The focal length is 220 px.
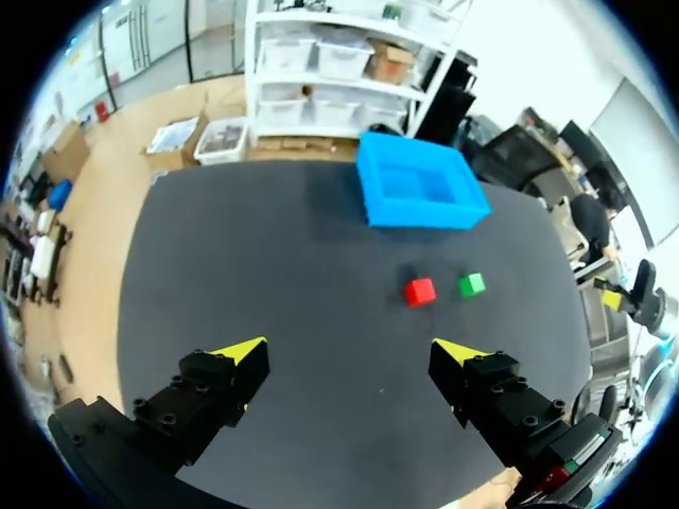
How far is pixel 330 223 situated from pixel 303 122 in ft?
4.278

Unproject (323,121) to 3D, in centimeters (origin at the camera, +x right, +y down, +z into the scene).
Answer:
(-17.1, -90.3, 126.0)

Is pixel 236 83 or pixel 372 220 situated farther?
pixel 236 83

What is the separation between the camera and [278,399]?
22.2cm

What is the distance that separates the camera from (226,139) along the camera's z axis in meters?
1.154

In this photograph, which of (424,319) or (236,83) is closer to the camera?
(424,319)

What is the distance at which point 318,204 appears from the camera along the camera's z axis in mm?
352

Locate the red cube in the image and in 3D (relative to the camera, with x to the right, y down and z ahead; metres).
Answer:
(421, 292), at (0.100, 0.045, 0.295)

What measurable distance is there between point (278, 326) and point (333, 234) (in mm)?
154

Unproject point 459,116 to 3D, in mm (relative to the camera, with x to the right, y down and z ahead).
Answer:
(862, -1117, 1325)

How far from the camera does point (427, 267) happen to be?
0.346 m

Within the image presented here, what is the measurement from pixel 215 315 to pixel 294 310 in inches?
4.14

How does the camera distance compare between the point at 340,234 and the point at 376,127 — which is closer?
the point at 340,234

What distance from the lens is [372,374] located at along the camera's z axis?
0.858ft

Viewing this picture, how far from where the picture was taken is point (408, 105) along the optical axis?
1.350 metres

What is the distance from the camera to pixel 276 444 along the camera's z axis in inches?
7.66

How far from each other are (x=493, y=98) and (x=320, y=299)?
2.428 m

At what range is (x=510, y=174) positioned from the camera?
1052 mm
